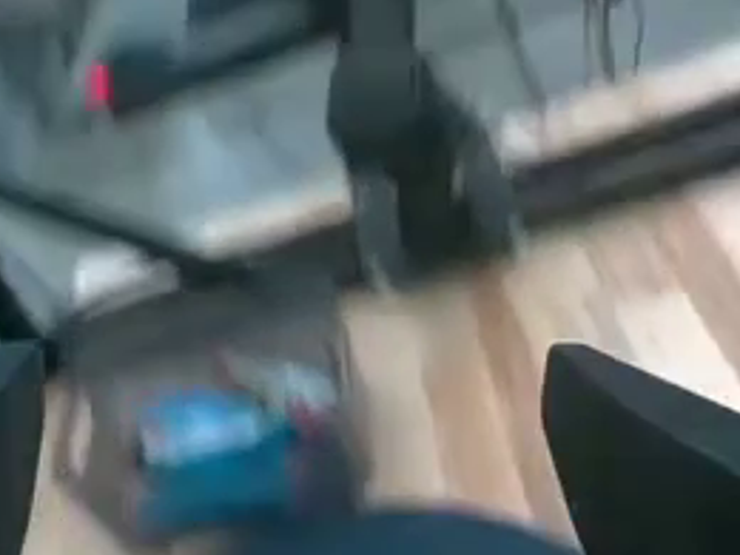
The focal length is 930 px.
**Question:** Which of the spot at pixel (138,254) and the grey bin at (220,434) is the camera farther from?
A) the grey bin at (220,434)
B) the spot at pixel (138,254)
**Answer:** B)

**Question:** Please tell me the depth of the spot at pixel (664,1) as seen from the camera.
A) 47 inches
B) 73 inches
C) 112 inches
**Answer:** C)

**Question:** Who's farther from the camera here, the spot at pixel (106,78) or the spot at pixel (422,140)?
A) the spot at pixel (106,78)
B) the spot at pixel (422,140)
**Answer:** A)

